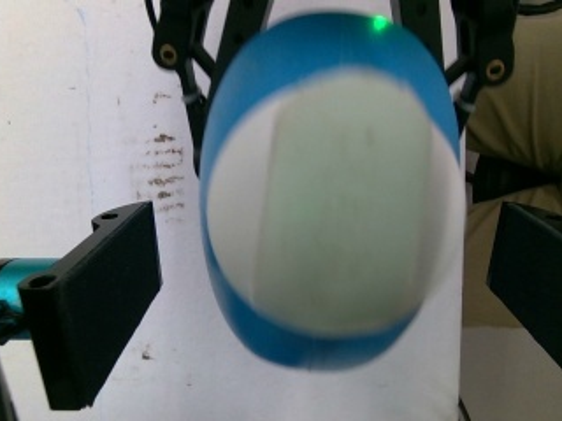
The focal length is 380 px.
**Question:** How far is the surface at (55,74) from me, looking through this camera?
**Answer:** ~31.1 centimeters

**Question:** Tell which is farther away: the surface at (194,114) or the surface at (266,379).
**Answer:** the surface at (266,379)

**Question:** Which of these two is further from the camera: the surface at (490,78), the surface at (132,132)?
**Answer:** the surface at (132,132)

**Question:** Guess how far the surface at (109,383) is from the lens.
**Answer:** ~32.3 centimeters

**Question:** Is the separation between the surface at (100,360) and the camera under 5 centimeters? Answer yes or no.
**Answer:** no

